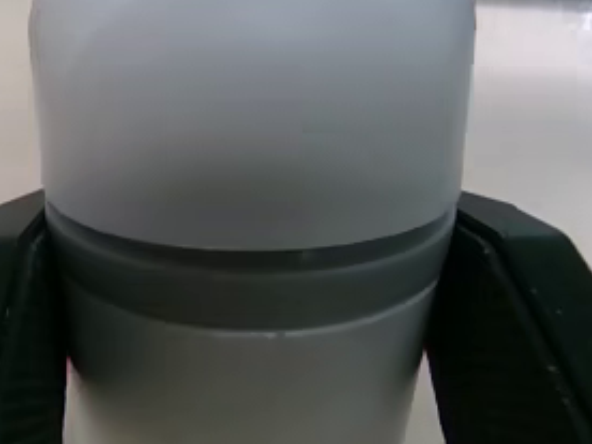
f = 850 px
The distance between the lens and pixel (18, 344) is 67 mm.
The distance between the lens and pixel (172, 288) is 74 mm.
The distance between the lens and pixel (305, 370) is 79 mm.
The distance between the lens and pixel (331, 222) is 73 mm.
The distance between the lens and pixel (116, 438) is 89 mm.
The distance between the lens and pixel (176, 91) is 68 mm.
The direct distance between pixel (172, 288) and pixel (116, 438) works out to 24 mm.
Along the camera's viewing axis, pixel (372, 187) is 73 mm out.
